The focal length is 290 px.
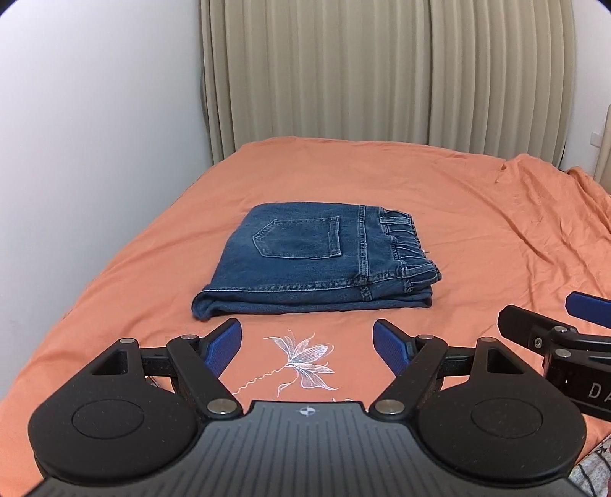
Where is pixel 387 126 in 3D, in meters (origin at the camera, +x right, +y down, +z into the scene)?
(0.419, -0.714, 1.403)

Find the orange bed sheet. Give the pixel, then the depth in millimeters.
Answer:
[477, 237], 485 millimeters

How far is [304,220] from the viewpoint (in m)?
0.49

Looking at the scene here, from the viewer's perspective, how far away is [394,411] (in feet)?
0.20

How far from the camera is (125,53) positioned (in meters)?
0.73

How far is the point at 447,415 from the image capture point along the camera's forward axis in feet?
0.18

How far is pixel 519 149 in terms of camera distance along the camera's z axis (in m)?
1.28

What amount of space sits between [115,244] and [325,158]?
0.84 metres

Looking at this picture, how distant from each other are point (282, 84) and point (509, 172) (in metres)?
1.18

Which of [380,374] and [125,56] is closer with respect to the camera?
[380,374]

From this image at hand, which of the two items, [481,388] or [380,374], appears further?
[380,374]

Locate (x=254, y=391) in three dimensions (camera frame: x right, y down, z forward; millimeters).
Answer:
(-56, 136, 268)

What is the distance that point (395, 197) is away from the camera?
63.8cm

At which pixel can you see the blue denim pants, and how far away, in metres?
(316,260), 0.406 metres

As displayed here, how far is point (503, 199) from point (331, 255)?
55.0 centimetres

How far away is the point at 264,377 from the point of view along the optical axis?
28.4cm

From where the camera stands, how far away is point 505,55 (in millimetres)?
992

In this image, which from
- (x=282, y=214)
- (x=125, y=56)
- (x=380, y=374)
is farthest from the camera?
(x=125, y=56)

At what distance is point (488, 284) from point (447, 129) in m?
1.33
